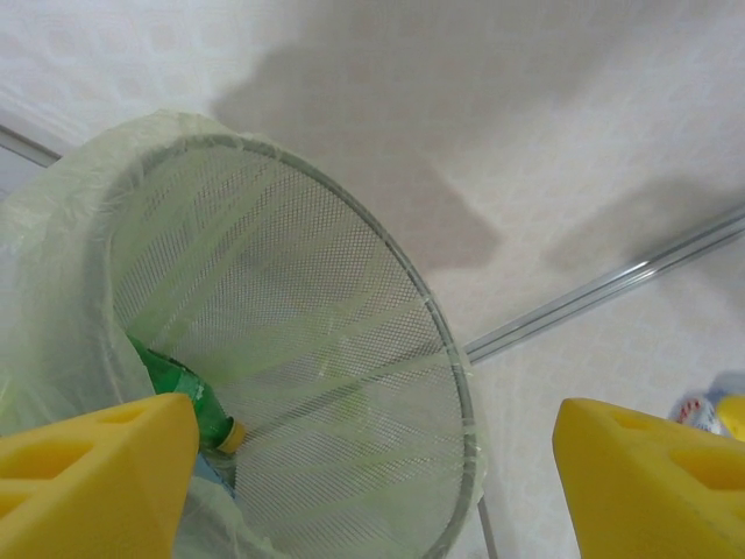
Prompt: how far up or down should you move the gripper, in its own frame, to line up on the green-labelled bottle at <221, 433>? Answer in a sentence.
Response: The TCP, moving up or down in the gripper frame to center on the green-labelled bottle at <221, 433>, needs to go 282 millimetres down.

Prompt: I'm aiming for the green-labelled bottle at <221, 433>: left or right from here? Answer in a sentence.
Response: Relative to my fingers, the green-labelled bottle at <221, 433> is on my left.

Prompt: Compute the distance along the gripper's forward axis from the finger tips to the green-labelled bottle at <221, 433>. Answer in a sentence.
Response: Along the gripper's pointing direction, the green-labelled bottle at <221, 433> lies ahead of the fingertips by 243 millimetres.

